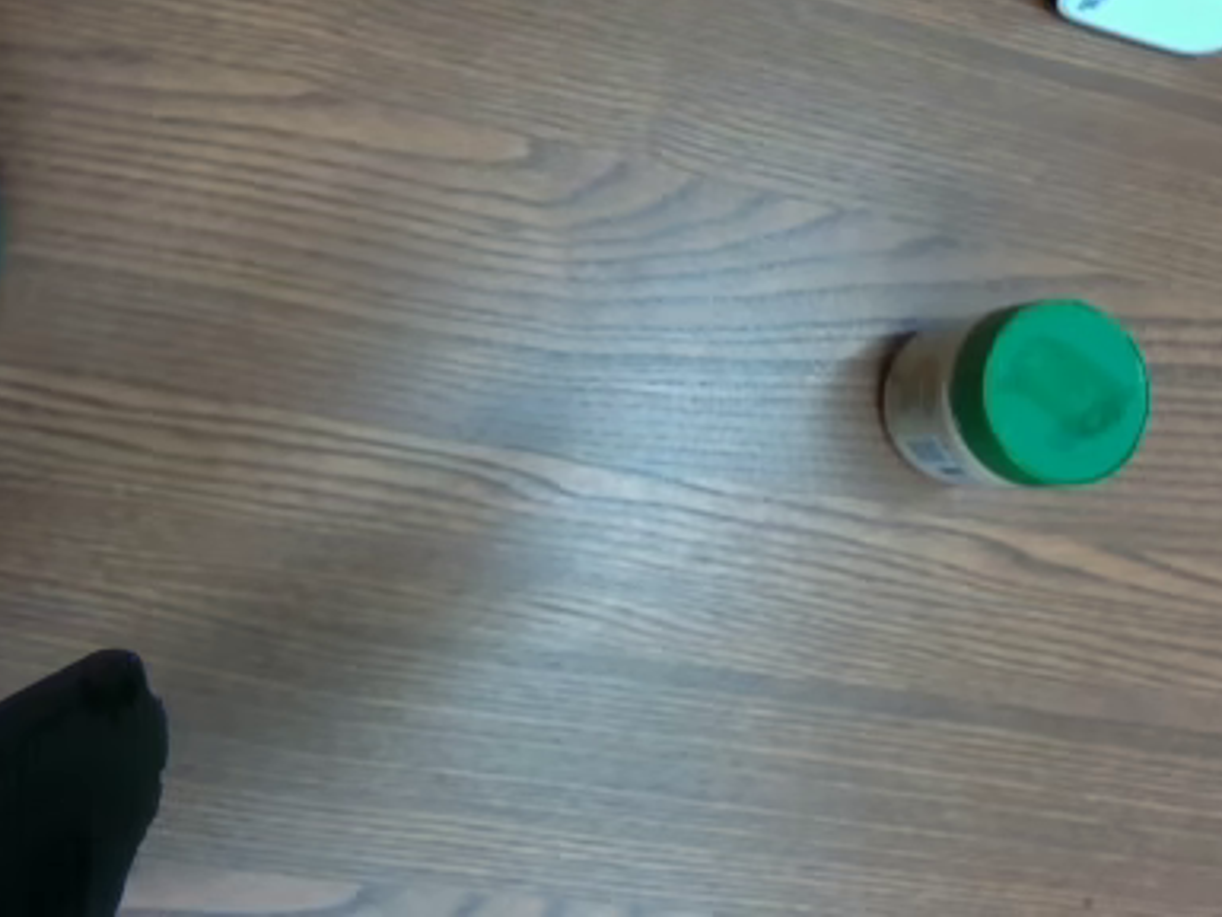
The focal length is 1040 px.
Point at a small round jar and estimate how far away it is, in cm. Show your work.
Location: (1019, 386)
Endpoints: (883, 393), (1147, 393)
Apparent size = 1147 - 883 = 264 px
Actual size: about 9.7 cm
Depth = focal length * actual size / apparent size = 1040 * 9.7 / 264 = 38.2 cm
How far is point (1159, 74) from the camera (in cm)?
47.7
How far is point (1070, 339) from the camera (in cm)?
35.9
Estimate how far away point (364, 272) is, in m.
0.393
